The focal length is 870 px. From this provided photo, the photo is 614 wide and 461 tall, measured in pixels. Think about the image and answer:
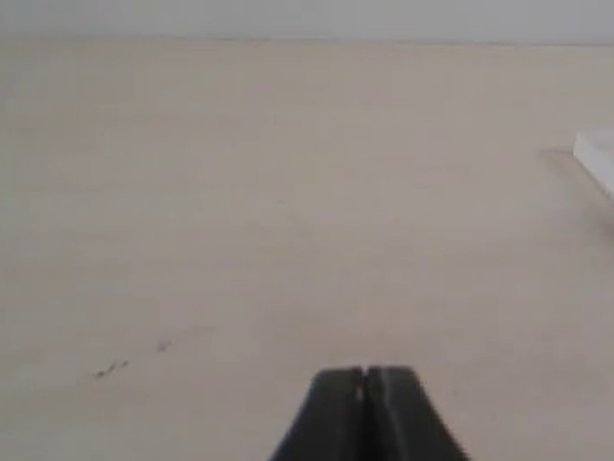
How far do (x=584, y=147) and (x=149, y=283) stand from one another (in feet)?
0.998

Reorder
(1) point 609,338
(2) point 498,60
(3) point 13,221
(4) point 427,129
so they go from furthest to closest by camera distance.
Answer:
(2) point 498,60
(4) point 427,129
(3) point 13,221
(1) point 609,338

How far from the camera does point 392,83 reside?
0.635 m

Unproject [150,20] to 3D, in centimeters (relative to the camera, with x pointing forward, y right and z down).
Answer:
(66.2, -11.8, -15.9)

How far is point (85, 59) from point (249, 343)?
324 millimetres

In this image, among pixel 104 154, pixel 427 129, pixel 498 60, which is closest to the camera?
pixel 104 154

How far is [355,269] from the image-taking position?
0.449m

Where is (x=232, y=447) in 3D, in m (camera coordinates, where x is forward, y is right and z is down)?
(0.351, -0.029, 0.086)

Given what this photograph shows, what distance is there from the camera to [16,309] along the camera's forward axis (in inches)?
16.18

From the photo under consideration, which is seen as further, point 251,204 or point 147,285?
point 251,204

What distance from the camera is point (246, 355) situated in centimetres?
39.3

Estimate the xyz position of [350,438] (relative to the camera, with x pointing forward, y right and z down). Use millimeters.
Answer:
(96, 5, 23)

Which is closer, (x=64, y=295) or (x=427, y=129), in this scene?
(x=64, y=295)

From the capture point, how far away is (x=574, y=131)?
590 millimetres

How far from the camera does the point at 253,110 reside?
0.588 m

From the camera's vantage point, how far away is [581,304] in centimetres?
43.5

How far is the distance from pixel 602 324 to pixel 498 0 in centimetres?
34.9

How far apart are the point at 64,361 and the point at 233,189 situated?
15.6 centimetres

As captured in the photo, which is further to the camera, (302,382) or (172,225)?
(172,225)

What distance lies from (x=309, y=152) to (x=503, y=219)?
12.9 centimetres

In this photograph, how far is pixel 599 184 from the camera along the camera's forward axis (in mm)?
532

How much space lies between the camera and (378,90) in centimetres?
62.2

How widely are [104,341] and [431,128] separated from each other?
11.05 inches
